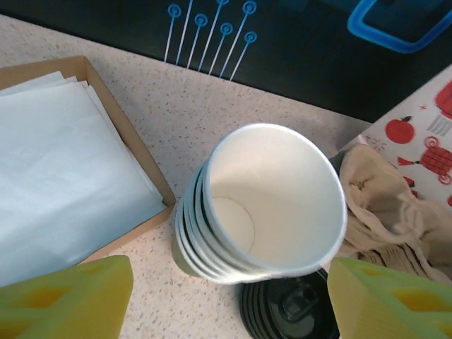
1. Is a 7 cm forward movement of the gripper going to overshoot the white paper at [74, 192] with the fingertips?
Nope
2. Tell me whether the top cup has to head closer to the camera or farther from the camera to reach the napkin box at [78, 66].
farther
3. Must the gripper travel right to line up horizontally with the white paper at [74, 192], which stays where it is?
Nope
